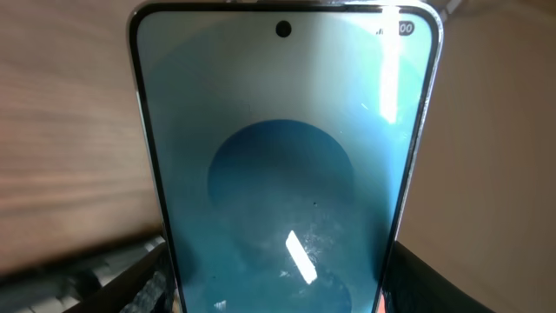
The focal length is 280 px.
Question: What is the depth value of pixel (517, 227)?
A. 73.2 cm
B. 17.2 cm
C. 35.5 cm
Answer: A

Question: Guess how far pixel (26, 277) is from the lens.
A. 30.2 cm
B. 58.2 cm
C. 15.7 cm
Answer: A

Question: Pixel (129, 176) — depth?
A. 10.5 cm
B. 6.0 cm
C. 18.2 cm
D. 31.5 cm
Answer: D

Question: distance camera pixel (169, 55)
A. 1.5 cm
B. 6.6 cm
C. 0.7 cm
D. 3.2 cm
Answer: B

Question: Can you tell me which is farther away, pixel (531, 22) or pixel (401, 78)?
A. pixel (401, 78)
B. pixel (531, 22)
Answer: B

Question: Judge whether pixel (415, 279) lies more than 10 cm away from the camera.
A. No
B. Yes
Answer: A

